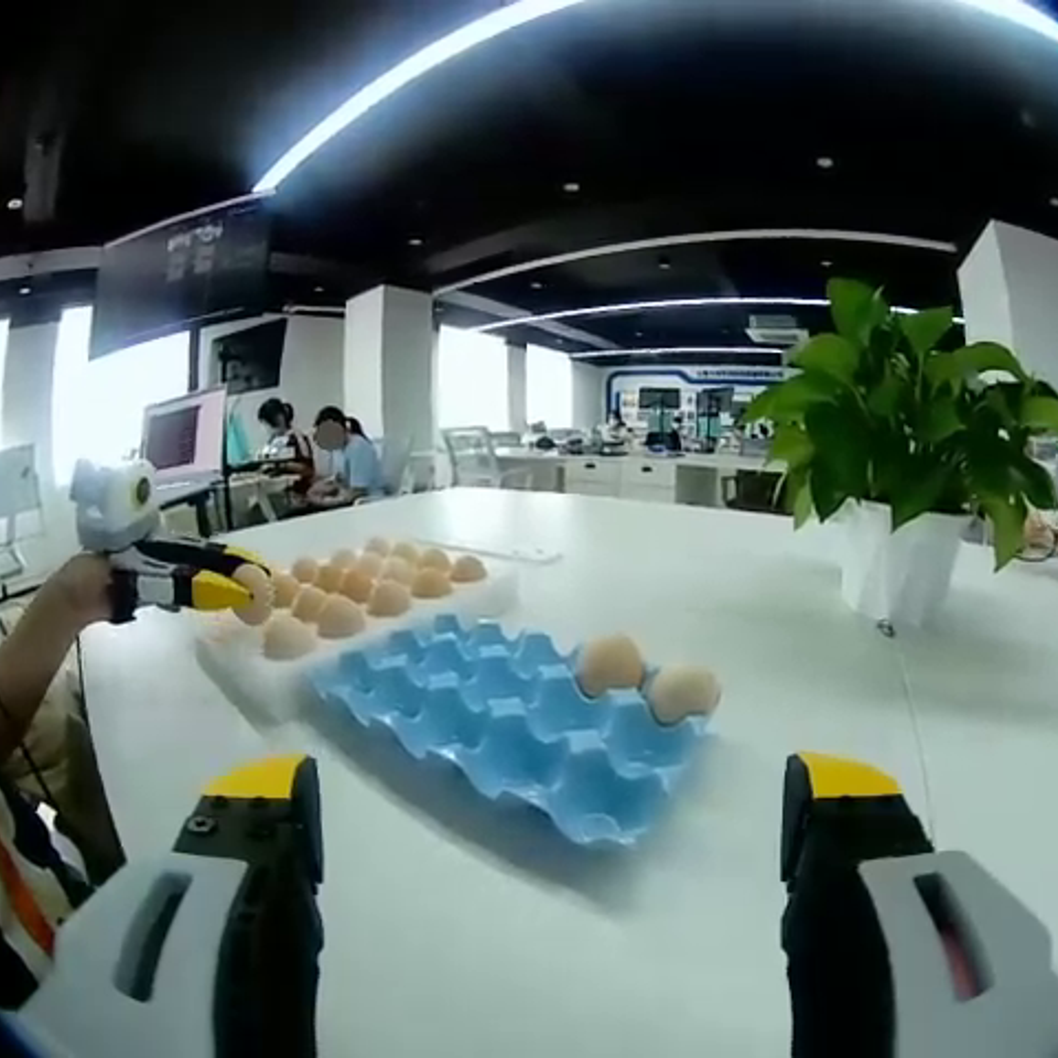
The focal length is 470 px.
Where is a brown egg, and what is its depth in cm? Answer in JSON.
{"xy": [611, 662], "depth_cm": 27.2}
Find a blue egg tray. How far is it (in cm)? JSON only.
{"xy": [600, 739], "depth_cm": 21.4}
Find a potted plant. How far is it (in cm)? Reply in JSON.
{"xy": [904, 430], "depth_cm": 32.5}
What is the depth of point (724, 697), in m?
0.309
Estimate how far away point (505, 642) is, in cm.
34.4
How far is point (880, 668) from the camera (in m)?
0.318
